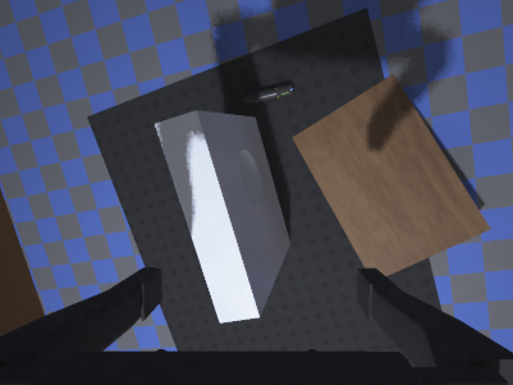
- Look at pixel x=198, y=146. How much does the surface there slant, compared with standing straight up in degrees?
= 89
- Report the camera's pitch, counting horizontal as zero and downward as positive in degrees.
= 71
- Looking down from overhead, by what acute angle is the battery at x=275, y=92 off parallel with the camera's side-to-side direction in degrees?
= 13
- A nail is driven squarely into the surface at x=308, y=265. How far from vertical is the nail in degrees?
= 0
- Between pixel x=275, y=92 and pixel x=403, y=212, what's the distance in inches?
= 6.1
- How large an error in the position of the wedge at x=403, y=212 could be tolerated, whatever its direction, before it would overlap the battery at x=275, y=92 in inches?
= 1.3
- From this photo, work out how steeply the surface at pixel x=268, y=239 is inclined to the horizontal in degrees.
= 90
